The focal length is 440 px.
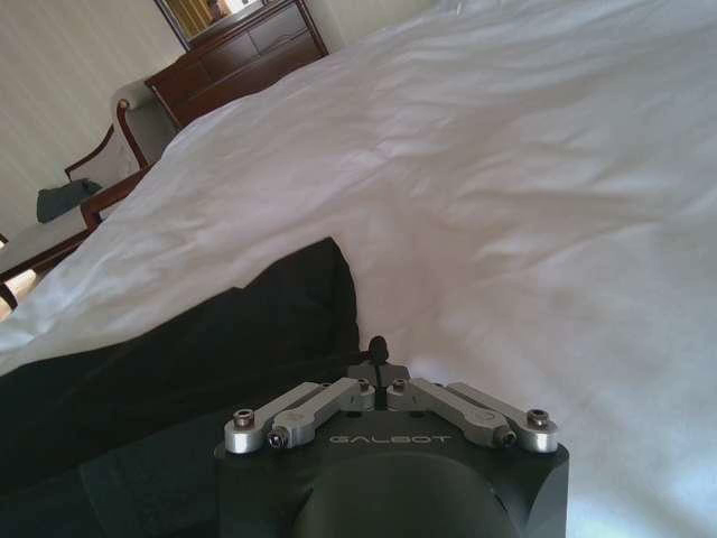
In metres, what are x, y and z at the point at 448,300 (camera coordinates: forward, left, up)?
(0.270, -0.058, -0.017)

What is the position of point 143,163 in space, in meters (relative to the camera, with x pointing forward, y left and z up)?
(2.855, 1.366, 0.723)

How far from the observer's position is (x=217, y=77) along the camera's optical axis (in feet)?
9.41

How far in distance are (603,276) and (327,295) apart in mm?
182

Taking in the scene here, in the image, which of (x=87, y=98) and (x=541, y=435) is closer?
(x=541, y=435)

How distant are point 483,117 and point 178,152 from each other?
1.00 meters

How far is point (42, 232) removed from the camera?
125.91 inches

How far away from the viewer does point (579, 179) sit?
0.954ft

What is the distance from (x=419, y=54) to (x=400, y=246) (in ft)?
1.82

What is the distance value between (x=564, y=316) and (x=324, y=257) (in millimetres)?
191

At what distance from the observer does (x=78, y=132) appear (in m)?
3.42

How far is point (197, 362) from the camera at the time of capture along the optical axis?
0.33m

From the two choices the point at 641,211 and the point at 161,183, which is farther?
the point at 161,183

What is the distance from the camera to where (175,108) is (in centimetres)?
294.5

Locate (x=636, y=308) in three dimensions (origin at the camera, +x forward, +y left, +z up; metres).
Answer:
(0.208, -0.135, -0.017)

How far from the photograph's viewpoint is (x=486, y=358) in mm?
225

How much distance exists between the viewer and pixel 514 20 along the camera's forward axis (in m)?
0.66

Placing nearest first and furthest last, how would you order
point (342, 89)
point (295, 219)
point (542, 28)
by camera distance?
point (295, 219) → point (542, 28) → point (342, 89)

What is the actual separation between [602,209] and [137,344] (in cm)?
35.5

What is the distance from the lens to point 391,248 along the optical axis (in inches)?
13.87

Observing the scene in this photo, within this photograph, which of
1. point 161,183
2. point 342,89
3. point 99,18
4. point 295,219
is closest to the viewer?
point 295,219

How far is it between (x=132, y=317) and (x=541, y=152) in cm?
41.3

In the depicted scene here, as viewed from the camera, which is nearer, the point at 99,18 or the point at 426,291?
the point at 426,291
